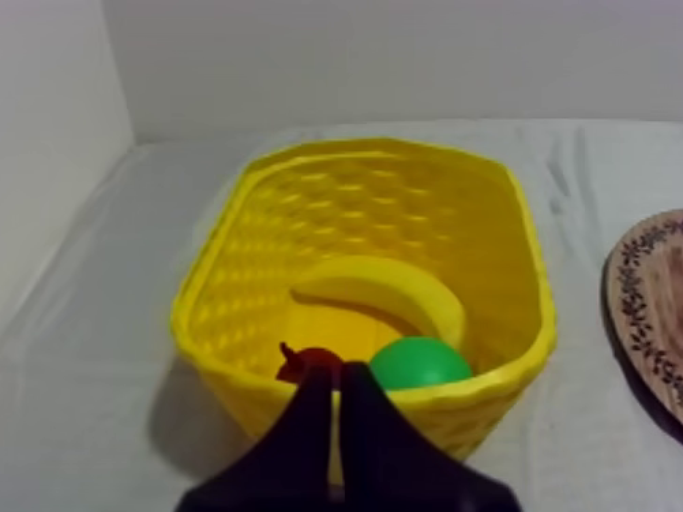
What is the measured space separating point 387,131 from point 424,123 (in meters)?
0.052

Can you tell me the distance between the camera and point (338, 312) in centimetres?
40.8

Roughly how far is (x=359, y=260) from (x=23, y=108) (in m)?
0.383

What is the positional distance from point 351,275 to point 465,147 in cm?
28.9

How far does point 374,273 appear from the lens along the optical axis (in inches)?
15.86

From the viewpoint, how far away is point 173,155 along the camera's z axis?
2.228 ft

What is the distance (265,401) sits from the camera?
0.231 m

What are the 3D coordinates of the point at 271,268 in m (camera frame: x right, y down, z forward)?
(-0.052, 0.010, 0.397)

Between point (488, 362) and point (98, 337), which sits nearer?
point (488, 362)

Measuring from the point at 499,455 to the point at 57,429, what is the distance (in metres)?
0.316

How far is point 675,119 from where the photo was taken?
0.634m

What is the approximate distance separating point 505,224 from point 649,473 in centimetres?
19.4

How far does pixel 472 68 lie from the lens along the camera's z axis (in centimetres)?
63.4

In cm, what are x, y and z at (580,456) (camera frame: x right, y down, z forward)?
(15.2, 12.6, 29.2)

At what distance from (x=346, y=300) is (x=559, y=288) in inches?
6.98

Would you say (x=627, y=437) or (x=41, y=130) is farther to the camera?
(x=41, y=130)

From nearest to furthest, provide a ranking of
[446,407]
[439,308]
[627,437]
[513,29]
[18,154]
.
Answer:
[446,407] < [627,437] < [439,308] < [18,154] < [513,29]

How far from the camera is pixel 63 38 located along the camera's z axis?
0.520m

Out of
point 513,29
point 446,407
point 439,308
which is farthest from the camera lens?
point 513,29

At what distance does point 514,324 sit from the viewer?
0.996 feet

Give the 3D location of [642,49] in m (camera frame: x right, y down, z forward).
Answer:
(0.407, -0.277, 0.586)

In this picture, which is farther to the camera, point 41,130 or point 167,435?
point 41,130

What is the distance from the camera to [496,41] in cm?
60.9
